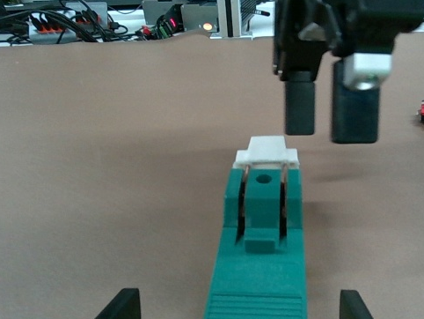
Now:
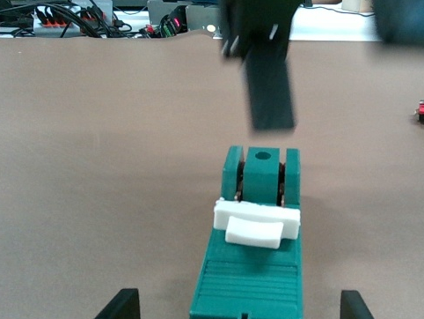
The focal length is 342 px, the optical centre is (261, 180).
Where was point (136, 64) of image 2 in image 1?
[134, 71]
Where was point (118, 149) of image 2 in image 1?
[119, 166]
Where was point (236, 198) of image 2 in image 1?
[238, 224]
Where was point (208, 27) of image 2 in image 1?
[205, 26]
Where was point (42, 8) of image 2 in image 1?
[37, 15]
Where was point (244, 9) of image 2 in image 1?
moved
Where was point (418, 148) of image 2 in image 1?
[421, 152]
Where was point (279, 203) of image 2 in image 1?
[282, 227]
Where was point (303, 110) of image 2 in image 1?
hidden
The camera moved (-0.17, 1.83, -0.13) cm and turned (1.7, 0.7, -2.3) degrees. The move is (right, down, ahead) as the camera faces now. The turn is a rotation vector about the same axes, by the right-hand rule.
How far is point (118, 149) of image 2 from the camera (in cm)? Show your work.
Match in image 1: (119, 166)
Lens distortion: small
Corrected for the turn = (119, 166) rotated by (-1.7, -0.7, 2.3) degrees = (115, 170)
Parallax in y = 170 - 149 = 21 px
Pixels from centre = 170 - 180 = -10 px
Depth = (focal length × move down - pixels from centre × move ahead) / parallax = (342 × 1.83 - (-10) × (-0.13)) / 21 = (625.86 - 1.3) / 21 = 624.56 / 21 = 29.7 cm
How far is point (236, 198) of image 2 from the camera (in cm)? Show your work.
Match in image 1: (238, 224)
Lens distortion: small
Corrected for the turn = (238, 224) rotated by (-1.7, -0.7, 2.3) degrees = (232, 233)
Parallax in y = 233 - 198 = 35 px
Pixels from centre = 233 - 180 = 53 px
Depth = (focal length × move down - pixels from centre × move ahead) / parallax = (342 × 1.83 - 53 × (-0.13)) / 35 = (625.86 - (-6.89)) / 35 = 632.75 / 35 = 18.1 cm
